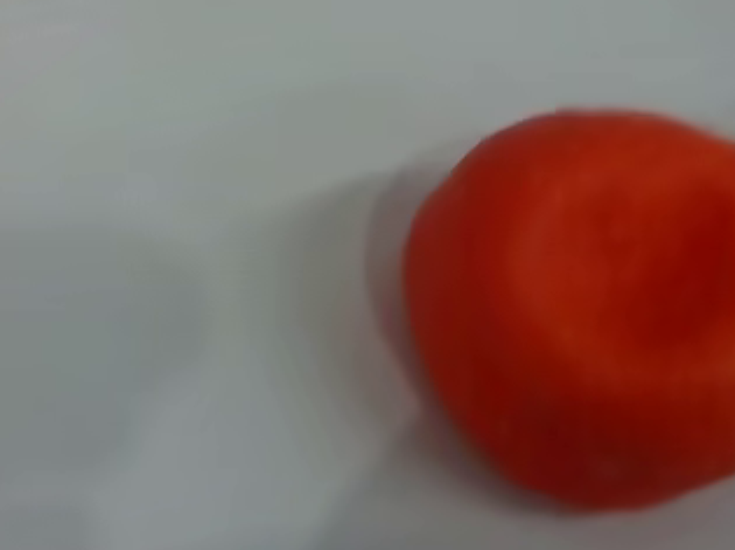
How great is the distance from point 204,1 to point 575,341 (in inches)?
5.04

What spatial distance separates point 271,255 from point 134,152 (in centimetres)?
3.8

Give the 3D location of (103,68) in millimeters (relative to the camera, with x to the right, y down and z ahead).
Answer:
(-60, -47, 320)

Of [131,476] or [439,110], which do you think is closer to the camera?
[131,476]

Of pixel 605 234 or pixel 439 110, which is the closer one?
pixel 605 234

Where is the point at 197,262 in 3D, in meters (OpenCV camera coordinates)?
(-0.037, -0.003, 0.305)

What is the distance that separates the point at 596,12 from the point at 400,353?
0.367ft

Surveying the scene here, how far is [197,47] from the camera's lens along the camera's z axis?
0.33m

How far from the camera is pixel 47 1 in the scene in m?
0.32

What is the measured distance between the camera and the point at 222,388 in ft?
0.97

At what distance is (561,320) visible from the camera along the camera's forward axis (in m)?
0.27

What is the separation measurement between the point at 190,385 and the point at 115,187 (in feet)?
0.16

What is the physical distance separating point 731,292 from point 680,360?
1.8 centimetres

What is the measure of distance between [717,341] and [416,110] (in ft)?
0.33

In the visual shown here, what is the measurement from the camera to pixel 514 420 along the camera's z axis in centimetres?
27.4

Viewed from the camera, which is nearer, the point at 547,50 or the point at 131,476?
the point at 131,476

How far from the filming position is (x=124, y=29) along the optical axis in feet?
1.07

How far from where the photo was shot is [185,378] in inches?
11.53

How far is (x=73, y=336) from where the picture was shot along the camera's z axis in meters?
0.29

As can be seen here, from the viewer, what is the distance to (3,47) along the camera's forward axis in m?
0.32

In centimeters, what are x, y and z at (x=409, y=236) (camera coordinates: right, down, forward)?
(0.9, -0.8, 29.5)
